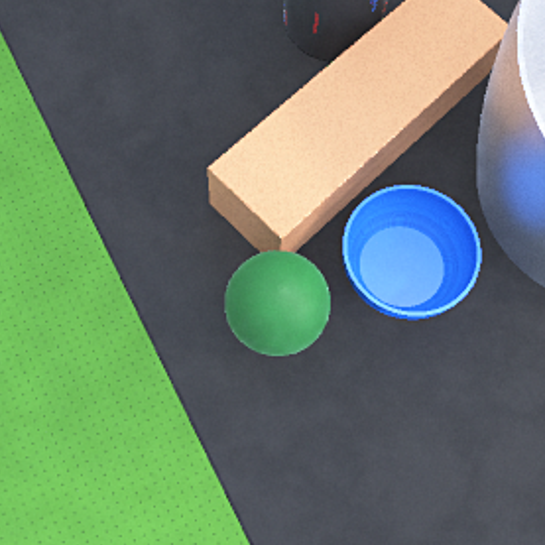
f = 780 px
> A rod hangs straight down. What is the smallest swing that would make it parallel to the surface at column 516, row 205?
~8 deg.
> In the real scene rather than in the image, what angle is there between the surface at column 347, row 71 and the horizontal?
~0 deg.
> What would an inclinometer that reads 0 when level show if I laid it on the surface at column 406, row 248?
~0 deg.
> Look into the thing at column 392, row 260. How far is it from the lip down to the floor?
~33 mm.
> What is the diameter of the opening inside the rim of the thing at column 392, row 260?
~85 mm.
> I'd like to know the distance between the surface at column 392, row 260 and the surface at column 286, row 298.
~107 mm.
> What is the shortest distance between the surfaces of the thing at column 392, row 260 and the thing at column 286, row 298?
~16 mm.
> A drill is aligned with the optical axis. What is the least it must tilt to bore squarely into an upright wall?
~71 deg.
